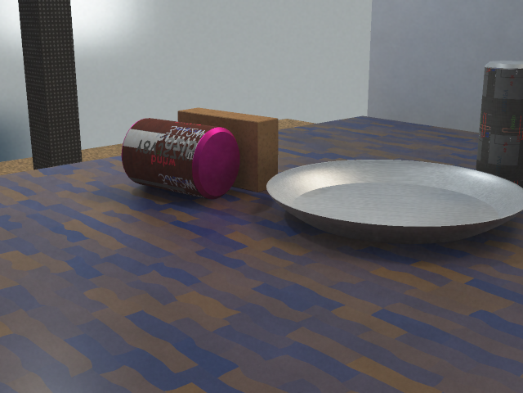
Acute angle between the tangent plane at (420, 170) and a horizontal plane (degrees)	43
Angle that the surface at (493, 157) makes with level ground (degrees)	90
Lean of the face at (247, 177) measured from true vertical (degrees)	0
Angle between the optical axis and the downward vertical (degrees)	74
